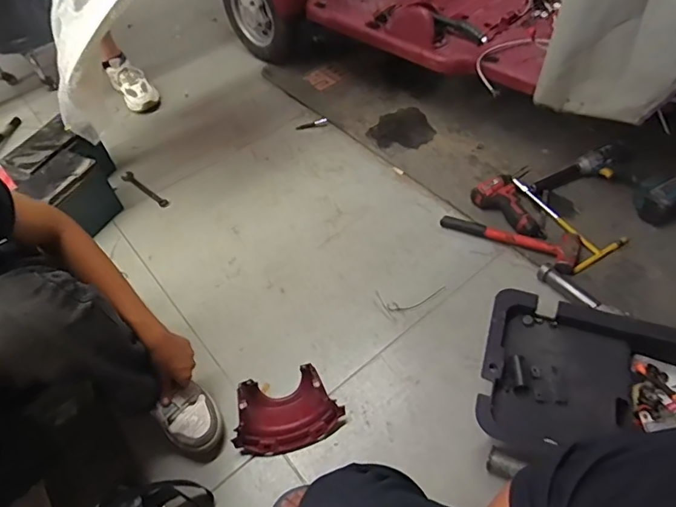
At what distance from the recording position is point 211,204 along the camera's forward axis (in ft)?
4.548

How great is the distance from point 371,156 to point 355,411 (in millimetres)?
807

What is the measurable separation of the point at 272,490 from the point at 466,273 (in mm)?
662

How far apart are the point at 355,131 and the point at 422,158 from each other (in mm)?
257

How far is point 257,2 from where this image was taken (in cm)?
170.9

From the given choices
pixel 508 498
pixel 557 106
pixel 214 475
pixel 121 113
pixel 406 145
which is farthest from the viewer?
pixel 121 113

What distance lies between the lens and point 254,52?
1883 mm

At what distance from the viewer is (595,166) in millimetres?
1376

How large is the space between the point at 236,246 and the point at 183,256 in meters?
0.143

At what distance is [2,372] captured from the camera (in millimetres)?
539

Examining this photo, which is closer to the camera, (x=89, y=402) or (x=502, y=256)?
(x=89, y=402)

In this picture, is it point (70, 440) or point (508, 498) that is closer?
point (508, 498)

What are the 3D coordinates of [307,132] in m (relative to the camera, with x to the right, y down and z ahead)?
(-0.103, -0.403, 1.576)

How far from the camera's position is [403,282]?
3.876 feet

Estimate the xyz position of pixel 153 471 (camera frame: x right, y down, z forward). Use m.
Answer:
(-0.356, 0.420, 0.917)

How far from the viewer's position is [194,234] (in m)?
1.321

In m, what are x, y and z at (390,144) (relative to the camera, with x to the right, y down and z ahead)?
(0.167, -0.346, 1.511)

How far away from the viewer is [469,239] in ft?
4.113

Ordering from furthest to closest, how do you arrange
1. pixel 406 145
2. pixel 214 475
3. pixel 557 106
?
pixel 406 145 > pixel 557 106 > pixel 214 475

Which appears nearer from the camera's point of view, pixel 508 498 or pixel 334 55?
pixel 508 498

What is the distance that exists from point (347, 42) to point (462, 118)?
19.71 inches

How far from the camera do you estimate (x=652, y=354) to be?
3.153 feet

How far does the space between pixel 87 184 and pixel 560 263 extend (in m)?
1.218
